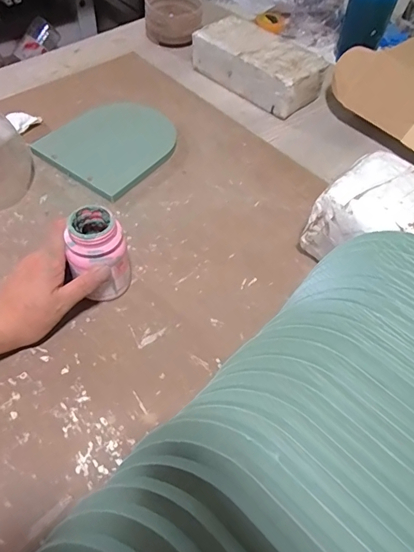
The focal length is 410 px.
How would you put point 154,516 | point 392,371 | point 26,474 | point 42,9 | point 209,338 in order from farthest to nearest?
point 42,9 → point 209,338 → point 26,474 → point 392,371 → point 154,516

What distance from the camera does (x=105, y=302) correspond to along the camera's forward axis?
16.58 inches

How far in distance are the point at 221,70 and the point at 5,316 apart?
1.686ft

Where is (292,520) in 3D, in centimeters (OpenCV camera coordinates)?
(4.8, 13.6, 22.6)

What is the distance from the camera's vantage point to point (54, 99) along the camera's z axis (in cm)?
63.6

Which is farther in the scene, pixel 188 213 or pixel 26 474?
pixel 188 213

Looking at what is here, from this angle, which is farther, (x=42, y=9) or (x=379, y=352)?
(x=42, y=9)

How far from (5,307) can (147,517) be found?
0.213 metres

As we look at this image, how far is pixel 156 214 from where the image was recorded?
499 mm

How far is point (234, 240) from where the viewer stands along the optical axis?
0.483m

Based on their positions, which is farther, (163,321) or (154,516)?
(163,321)

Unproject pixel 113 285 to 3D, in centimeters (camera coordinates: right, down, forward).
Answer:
(-9.2, 0.9, 40.0)

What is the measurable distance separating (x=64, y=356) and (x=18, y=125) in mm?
347

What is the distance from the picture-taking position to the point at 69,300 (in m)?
0.368

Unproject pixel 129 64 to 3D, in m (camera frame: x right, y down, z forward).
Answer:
(-0.130, -0.351, 0.679)

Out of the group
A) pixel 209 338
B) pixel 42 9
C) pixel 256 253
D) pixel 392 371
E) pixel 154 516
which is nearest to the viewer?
pixel 154 516

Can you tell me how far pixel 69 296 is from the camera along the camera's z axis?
0.368 m

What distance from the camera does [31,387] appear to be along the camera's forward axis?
1.206 ft

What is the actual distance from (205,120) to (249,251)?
9.99 inches

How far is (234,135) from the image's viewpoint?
601 mm

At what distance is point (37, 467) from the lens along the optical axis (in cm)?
33.0

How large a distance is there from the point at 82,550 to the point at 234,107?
2.041 feet

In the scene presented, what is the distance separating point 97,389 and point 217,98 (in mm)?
524
